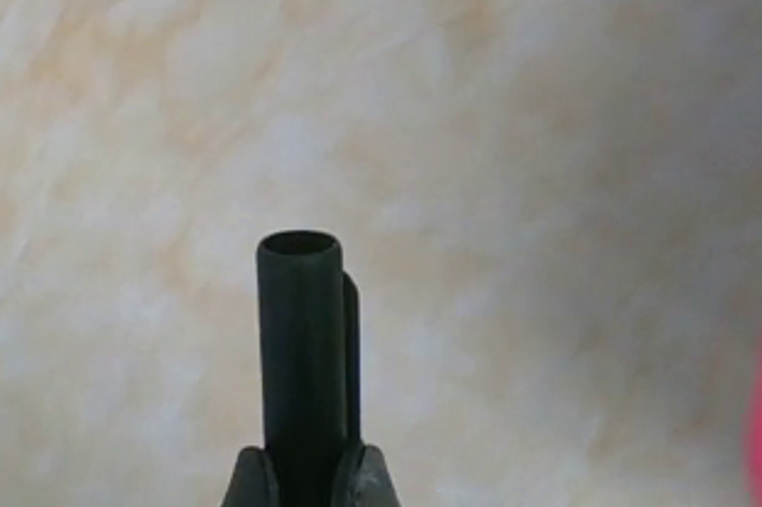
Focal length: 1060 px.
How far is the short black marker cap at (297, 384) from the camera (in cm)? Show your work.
True size ≈ 1.2 cm
Endpoints: (263, 386), (359, 382)
Apparent size = √((359 - 263)² + (386 - 382)²) = 96 px
Distance = focal length × true size / apparent size = 1060 × 1.2 / 96 = 13.2 cm
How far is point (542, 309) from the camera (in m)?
0.499
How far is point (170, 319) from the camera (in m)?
0.528
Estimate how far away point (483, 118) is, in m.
0.523
